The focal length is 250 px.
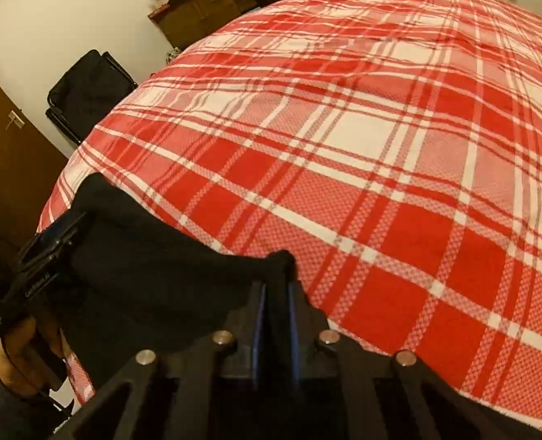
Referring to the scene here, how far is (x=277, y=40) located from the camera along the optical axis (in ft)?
1.05

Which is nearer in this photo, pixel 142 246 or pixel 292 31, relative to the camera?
pixel 142 246

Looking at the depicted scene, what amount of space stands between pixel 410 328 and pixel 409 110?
158mm

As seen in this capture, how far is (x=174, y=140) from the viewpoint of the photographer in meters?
0.24

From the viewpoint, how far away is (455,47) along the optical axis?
189mm

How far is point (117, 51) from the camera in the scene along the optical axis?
1.35 m

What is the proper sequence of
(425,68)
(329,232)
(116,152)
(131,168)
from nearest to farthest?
(329,232)
(425,68)
(131,168)
(116,152)

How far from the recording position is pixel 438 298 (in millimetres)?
96

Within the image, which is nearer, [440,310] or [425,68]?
[440,310]

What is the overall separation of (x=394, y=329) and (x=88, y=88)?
2.03 meters

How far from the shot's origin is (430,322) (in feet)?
0.30

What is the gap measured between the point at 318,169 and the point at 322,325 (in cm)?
11.0

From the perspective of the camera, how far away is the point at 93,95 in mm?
1270

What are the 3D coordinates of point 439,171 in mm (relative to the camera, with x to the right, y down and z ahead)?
(104, -31, 127)

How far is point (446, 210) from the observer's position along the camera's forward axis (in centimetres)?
11.4

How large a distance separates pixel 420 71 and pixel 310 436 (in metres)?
0.29

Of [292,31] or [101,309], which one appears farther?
[292,31]

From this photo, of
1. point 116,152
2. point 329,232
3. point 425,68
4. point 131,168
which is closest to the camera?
point 329,232

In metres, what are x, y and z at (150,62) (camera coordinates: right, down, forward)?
(-1.007, -1.315, 1.603)

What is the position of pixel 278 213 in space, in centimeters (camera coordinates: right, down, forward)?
(0.5, -0.4, 15.6)

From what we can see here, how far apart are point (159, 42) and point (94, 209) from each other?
2156 millimetres

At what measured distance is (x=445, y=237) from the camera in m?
0.11

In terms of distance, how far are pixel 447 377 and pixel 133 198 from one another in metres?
0.26
